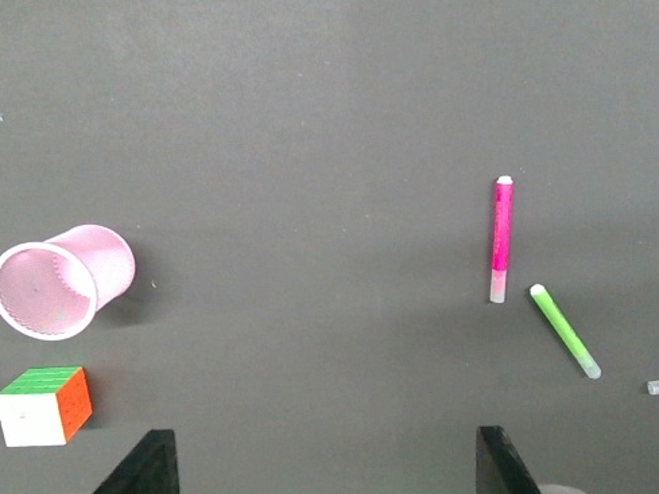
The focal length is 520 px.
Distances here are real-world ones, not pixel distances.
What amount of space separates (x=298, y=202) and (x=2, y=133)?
29.4 centimetres

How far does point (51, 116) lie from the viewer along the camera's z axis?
52.1 cm

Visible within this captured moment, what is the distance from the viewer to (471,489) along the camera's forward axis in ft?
1.989

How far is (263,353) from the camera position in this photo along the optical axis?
0.574 m

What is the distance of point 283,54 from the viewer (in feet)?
1.632

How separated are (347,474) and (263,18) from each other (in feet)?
1.643

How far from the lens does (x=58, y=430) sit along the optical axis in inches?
21.22

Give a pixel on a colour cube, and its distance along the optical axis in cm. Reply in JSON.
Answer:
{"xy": [45, 407], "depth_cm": 53.3}

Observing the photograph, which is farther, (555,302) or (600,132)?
(555,302)

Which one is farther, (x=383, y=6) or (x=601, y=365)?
(x=601, y=365)

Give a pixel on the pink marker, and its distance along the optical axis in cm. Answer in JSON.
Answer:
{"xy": [503, 241], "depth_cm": 52.2}

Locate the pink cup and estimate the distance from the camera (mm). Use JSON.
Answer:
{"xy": [61, 280], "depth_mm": 535}

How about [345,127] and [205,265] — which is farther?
[205,265]

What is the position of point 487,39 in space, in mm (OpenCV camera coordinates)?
(148, -194, 485)

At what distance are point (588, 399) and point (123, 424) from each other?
53.2 cm

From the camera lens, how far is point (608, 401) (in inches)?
22.46

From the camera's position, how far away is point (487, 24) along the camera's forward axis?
1.582ft

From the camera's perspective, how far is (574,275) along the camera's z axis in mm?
536

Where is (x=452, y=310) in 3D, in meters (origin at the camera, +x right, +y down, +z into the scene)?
(0.132, 0.068, 0.552)

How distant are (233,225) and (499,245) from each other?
0.271 m
